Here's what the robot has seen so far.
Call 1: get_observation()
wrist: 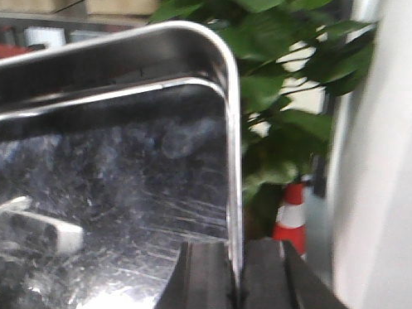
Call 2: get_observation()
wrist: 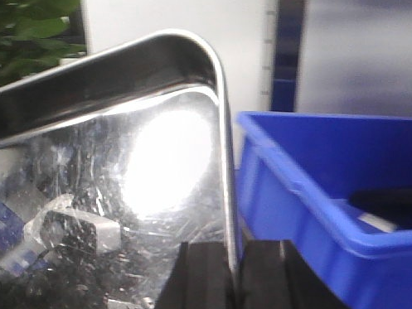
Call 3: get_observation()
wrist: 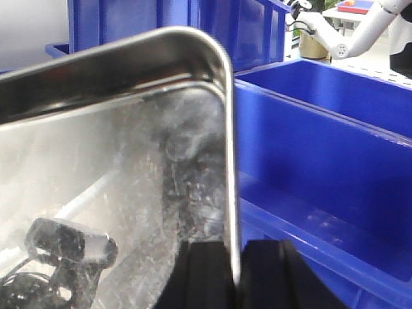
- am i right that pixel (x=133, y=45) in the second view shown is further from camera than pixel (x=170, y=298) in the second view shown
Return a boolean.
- true
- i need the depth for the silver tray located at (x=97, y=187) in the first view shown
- about 18.2 cm
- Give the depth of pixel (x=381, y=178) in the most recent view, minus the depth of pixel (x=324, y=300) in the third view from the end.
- 50.7 cm
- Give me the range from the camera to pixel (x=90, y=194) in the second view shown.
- about 21.5 cm
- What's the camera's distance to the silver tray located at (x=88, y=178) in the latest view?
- about 20.7 cm
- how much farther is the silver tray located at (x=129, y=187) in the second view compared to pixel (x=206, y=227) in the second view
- about 3.6 cm
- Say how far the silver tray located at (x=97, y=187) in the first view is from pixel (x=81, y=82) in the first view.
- about 4.8 cm
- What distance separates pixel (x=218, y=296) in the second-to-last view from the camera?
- about 9.0 cm
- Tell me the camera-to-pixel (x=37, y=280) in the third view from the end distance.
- about 18.5 cm
